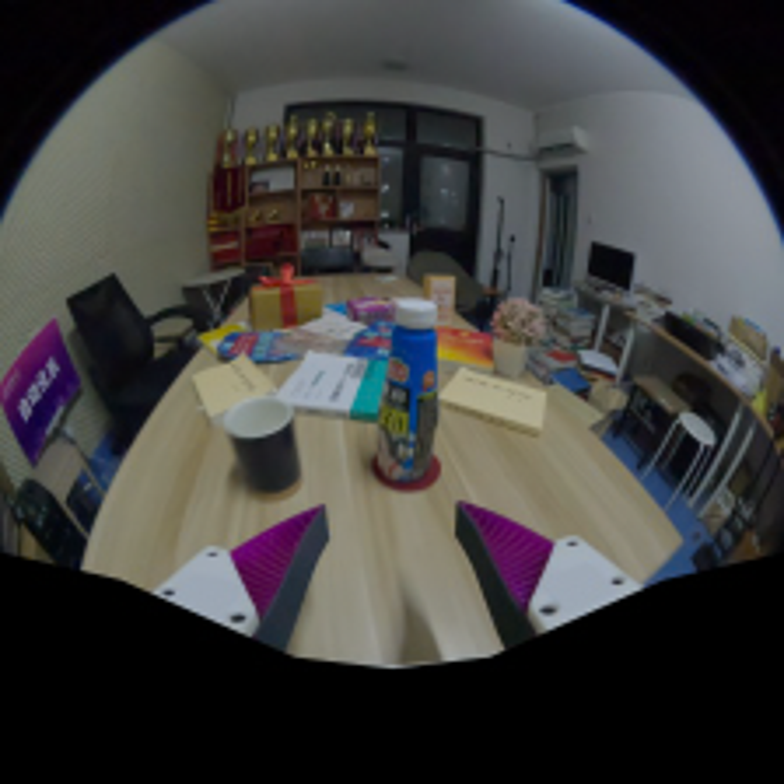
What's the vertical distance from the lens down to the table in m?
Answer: The camera is at 0.284 metres.
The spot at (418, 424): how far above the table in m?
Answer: It's 0.086 metres up.
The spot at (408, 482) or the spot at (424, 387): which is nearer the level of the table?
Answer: It's the spot at (408, 482).
